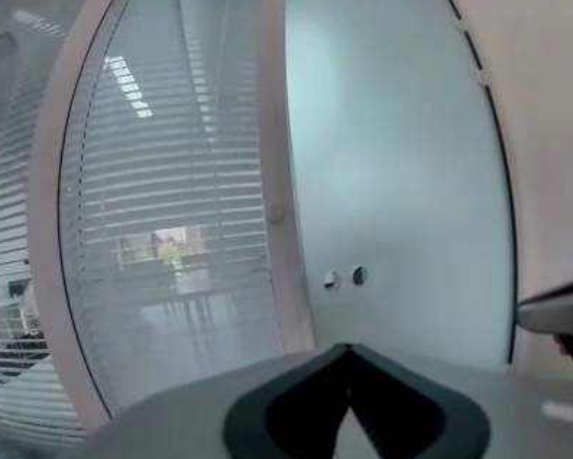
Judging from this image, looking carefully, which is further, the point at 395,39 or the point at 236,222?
the point at 395,39

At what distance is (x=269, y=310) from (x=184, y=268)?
159 millimetres

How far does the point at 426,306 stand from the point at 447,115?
1.921 ft

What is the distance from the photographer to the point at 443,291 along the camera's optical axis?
475 mm

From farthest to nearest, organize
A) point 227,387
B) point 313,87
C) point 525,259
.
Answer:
point 525,259
point 313,87
point 227,387

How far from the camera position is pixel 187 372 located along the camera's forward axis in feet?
1.104

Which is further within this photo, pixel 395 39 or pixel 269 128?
pixel 395 39

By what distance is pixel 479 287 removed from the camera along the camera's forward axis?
0.508 meters

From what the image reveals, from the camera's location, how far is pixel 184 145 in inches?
14.16

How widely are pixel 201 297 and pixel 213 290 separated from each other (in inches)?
0.90

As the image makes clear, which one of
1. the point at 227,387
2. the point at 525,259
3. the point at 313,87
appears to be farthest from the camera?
the point at 525,259

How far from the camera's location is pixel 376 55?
472 mm

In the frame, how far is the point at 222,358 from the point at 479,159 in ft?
2.977

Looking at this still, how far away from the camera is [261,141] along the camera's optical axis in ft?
1.254

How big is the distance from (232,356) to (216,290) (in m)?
0.122

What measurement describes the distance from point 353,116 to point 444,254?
42.9 cm

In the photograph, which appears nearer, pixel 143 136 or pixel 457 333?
pixel 143 136

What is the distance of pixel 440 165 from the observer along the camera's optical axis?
1.617 ft

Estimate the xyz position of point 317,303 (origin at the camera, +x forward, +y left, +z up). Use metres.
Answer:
(0.412, -0.058, -0.146)

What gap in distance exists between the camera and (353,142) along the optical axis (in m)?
0.446

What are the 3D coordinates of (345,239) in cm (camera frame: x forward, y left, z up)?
(43.1, -11.9, -2.0)

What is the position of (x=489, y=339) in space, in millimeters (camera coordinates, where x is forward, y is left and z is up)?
(515, -716, -407)

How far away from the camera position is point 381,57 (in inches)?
18.69
